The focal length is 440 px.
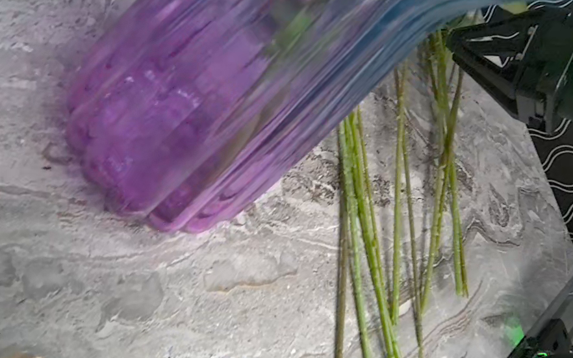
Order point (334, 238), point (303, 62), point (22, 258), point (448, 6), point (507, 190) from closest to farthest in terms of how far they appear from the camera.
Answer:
point (448, 6)
point (303, 62)
point (22, 258)
point (334, 238)
point (507, 190)

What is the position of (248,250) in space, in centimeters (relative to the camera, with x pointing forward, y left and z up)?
(26.9, 2.3, -4.1)

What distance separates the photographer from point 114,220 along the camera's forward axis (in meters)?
0.226

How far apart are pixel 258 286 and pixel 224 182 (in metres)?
0.101

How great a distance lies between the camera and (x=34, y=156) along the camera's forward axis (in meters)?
0.212

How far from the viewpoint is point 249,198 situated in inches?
8.26

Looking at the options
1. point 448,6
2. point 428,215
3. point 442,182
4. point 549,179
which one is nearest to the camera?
point 448,6

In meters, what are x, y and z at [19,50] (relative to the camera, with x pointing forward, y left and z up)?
(0.224, 0.133, 0.060)

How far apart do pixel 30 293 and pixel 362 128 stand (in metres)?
0.271

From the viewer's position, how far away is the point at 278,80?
0.140 metres

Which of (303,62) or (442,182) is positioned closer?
(303,62)

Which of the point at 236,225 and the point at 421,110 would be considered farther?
the point at 421,110

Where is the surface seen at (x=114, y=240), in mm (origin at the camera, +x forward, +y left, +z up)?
(223, 86, -29)

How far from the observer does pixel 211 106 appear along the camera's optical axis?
15.6cm

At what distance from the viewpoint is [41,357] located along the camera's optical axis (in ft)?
0.621

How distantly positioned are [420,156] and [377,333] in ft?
0.599

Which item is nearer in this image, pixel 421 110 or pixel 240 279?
pixel 240 279

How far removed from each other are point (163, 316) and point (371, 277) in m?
0.164

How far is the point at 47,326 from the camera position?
19.4 centimetres

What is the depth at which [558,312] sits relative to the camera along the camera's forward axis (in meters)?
0.509

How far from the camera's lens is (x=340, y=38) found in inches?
4.93

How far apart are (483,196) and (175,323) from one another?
0.388 m

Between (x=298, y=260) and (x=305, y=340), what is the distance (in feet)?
0.156
